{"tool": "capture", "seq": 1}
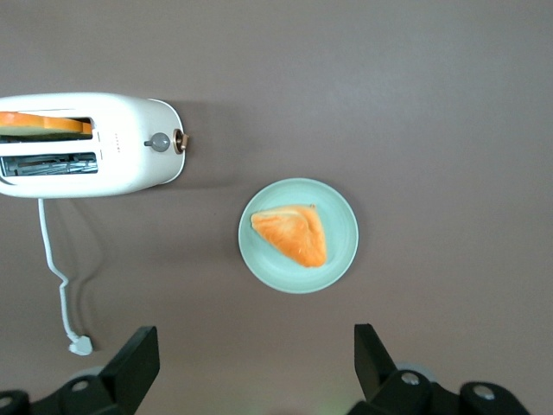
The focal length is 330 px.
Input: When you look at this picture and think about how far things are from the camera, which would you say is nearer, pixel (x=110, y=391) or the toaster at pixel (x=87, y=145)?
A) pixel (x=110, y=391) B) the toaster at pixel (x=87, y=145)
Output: A
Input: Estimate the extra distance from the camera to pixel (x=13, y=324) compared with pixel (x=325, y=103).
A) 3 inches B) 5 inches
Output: B
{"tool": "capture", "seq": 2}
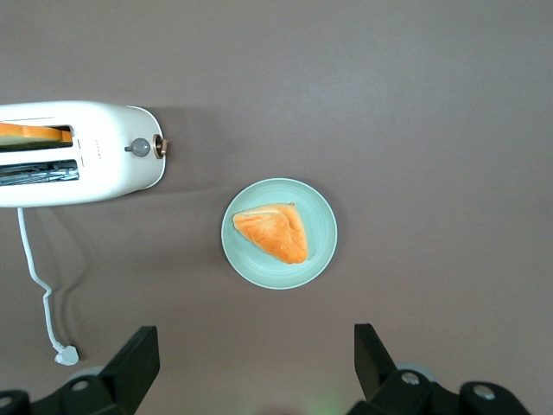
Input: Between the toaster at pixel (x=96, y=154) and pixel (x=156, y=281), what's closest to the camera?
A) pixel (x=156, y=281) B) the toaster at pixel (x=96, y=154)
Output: B
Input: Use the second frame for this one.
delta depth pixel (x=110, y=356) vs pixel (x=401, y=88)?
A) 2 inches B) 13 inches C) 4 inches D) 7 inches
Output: C
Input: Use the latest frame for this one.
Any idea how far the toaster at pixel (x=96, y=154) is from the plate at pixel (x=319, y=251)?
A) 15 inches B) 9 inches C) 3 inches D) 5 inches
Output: A
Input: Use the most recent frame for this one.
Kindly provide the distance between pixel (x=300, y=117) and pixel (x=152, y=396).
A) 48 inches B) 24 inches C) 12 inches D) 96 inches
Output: B
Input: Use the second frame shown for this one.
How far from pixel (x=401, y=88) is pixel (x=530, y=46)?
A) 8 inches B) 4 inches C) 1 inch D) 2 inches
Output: A
